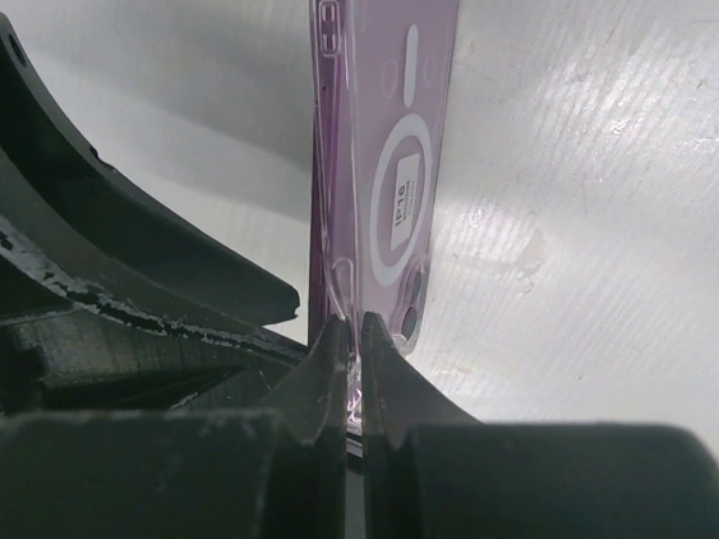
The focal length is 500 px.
The point at x=111, y=342 — depth? Answer in a sentence. The camera depth at the point at x=111, y=342 is 104 millimeters.
More than 60 millimeters between the camera and the point at x=97, y=399? Yes or no? yes
Depth order question: does the point at x=27, y=190 come after the point at x=128, y=13 going away from the camera? Yes or no? no
What depth does the camera see the point at x=428, y=41 at? Answer in a sentence. The point at x=428, y=41 appears at a camera distance of 158 millimeters.
How much is the distance from the point at x=128, y=13 to the point at x=253, y=313? Answer in a sentence. The distance from the point at x=128, y=13 to the point at x=253, y=313 is 129 millimeters.
Can you measure the point at x=428, y=41 to the point at x=97, y=399? Answer in a sentence. Measured in 3D, the distance from the point at x=428, y=41 to the point at x=97, y=399 is 138 millimeters.
Guess how far the point at x=635, y=204 is from the lens. Answer in a sentence. Seen from the camera, the point at x=635, y=204 lies at a depth of 182 millimeters.
